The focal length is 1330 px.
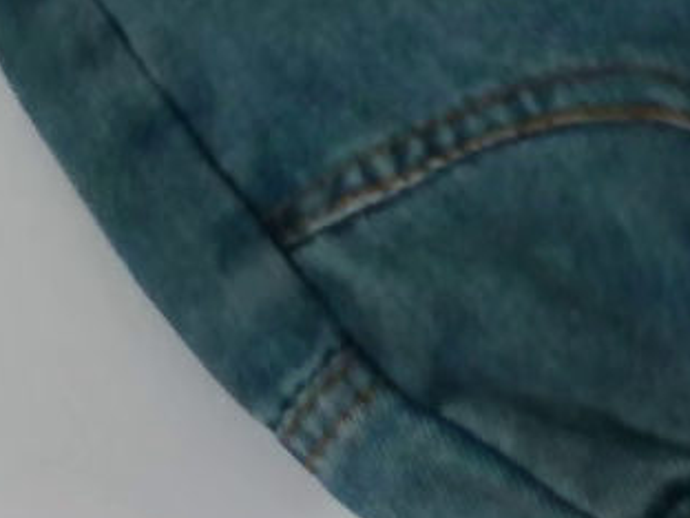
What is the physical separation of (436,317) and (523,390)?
0.020 metres

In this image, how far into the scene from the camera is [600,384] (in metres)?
0.231

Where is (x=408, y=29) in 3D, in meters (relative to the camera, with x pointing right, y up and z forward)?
(0.012, 0.043, 0.249)

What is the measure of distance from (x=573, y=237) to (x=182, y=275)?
0.075m

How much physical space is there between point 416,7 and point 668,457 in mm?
93

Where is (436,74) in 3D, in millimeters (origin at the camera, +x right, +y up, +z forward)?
(17, 34, 247)

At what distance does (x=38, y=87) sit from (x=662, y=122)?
0.125 metres

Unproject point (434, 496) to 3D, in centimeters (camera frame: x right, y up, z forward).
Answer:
(1.6, -4.1, 23.6)

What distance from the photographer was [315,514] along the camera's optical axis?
9.64 inches

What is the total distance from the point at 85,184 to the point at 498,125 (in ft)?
0.276

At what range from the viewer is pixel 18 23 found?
0.278 m

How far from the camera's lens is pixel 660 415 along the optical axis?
22.8 centimetres

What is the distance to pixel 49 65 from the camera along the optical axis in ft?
0.899

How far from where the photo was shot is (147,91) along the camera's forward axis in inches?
10.48

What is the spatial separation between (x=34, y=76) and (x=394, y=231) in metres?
0.084

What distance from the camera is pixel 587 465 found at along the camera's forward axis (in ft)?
0.752

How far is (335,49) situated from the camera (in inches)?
9.96

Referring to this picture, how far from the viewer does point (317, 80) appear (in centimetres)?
25.4
